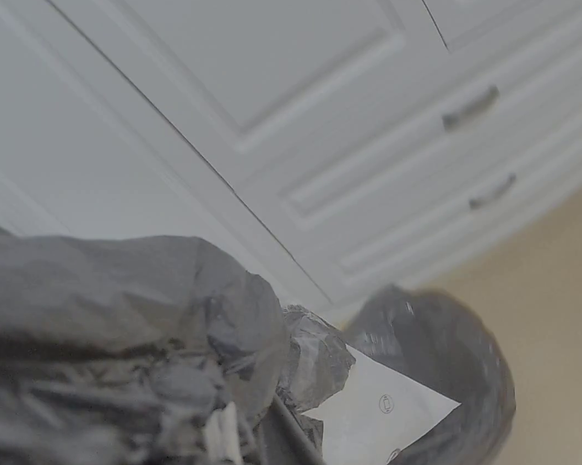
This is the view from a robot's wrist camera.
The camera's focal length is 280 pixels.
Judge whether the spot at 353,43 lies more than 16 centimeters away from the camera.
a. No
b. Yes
b.
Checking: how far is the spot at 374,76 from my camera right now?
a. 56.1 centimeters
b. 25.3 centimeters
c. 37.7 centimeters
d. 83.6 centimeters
c.
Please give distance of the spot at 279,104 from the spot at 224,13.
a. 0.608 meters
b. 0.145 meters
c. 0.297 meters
b.
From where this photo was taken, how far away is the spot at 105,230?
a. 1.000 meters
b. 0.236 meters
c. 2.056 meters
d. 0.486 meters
d.
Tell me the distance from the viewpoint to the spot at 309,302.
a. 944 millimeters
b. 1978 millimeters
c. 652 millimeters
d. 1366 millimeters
c.
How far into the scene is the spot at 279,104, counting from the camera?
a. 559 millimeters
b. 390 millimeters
b.
